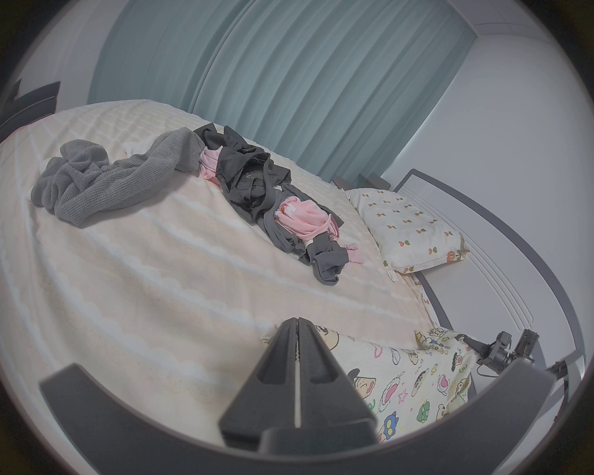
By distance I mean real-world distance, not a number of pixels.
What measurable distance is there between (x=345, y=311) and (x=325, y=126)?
1.287 meters

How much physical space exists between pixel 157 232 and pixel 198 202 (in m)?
0.106

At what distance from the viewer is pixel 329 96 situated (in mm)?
920

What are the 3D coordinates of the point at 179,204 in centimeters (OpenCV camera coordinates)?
(-20.4, -5.8, 23.9)

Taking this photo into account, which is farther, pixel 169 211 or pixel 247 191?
pixel 247 191

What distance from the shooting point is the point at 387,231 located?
0.599 metres

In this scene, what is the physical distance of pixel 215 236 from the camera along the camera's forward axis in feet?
0.779

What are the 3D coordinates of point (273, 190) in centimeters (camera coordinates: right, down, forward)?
(-4.4, -9.4, 30.9)

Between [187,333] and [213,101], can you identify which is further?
[213,101]

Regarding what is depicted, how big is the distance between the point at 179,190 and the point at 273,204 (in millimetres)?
188

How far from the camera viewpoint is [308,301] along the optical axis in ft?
0.789

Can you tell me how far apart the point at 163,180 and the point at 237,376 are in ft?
1.002

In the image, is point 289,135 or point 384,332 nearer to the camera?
point 384,332

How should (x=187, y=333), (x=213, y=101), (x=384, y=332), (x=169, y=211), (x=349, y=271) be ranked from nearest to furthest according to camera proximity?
(x=187, y=333) < (x=169, y=211) < (x=384, y=332) < (x=349, y=271) < (x=213, y=101)

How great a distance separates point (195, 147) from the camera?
28.5cm

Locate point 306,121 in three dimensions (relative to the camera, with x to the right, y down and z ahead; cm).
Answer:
(7.5, -88.3, 104.8)

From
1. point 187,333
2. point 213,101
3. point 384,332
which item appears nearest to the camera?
point 187,333

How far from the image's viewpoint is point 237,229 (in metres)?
0.271

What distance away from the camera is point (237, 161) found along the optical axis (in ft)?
0.994

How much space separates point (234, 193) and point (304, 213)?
0.142m

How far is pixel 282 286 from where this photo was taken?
236mm

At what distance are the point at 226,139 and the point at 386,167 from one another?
4.719 ft

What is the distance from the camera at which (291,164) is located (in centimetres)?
89.8
